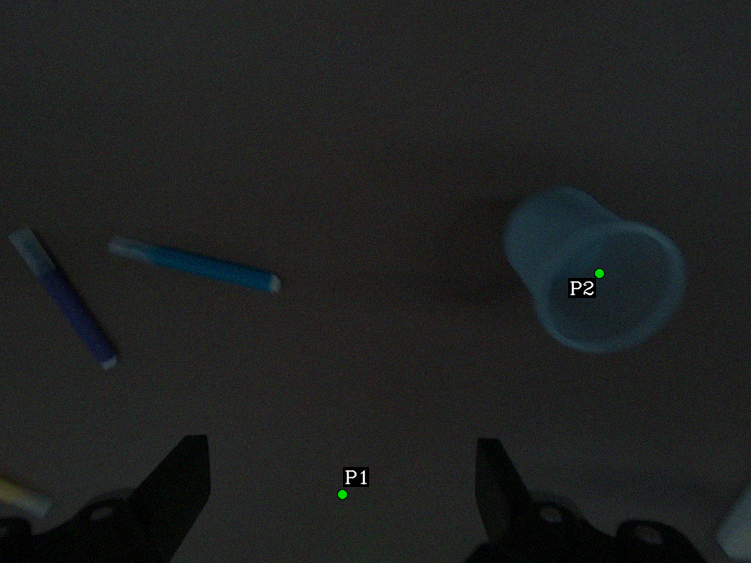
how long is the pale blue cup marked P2 12.9 cm
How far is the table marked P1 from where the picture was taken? 49.4 cm
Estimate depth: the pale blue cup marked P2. 35.7 cm
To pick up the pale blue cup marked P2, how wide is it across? 8.5 cm
